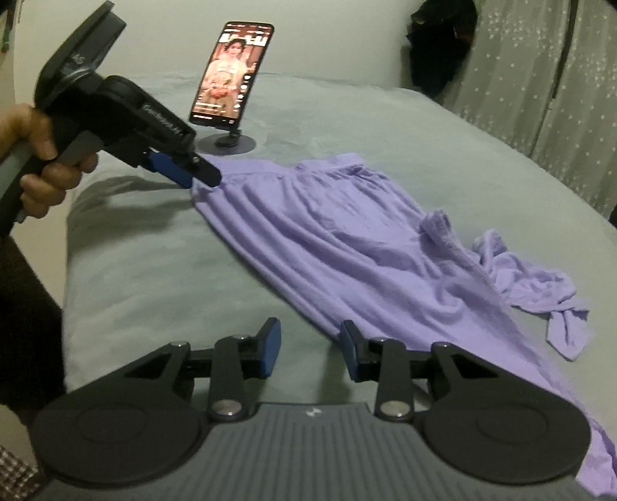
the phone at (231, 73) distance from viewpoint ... 310 millimetres
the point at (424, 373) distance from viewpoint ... 86 millimetres
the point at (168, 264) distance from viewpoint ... 189 millimetres
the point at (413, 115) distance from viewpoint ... 862 millimetres
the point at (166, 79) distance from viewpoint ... 721 millimetres
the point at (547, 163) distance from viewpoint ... 1584 millimetres
